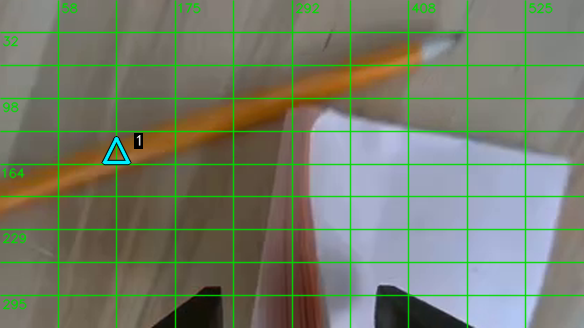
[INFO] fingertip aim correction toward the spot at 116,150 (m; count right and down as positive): -0.05, -0.03
